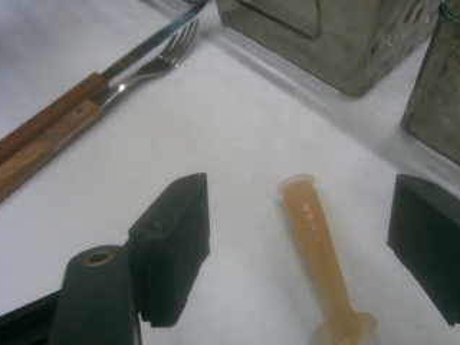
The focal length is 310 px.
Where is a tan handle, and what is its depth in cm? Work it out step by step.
Location: (10, 176)
Endpoints: (23, 148), (39, 168)
Apparent size = √((39 - 23)² + (168 - 148)²) = 26 px
Physical size ≈ 1.7 cm
Depth = focal length × physical size / apparent size = 310 × 1.7 / 26 = 20.3 cm
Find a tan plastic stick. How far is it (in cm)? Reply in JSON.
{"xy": [348, 324], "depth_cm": 13.3}
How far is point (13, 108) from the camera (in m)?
0.241
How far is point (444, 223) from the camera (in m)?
0.076
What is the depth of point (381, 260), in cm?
15.7
